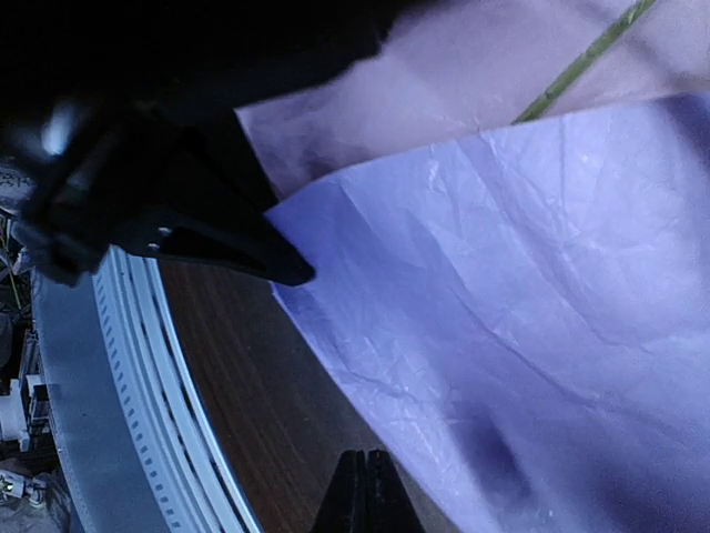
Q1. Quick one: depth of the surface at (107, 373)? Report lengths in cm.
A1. The distance between the lens and the surface at (107, 373) is 29.2 cm.

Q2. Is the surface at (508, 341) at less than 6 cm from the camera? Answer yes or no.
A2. no

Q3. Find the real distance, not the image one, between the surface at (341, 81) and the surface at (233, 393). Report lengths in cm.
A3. A string stretched from the surface at (341, 81) to the surface at (233, 393) would measure 17.2 cm.

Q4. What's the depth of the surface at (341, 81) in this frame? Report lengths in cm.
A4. The camera sees the surface at (341, 81) at a depth of 16.3 cm.

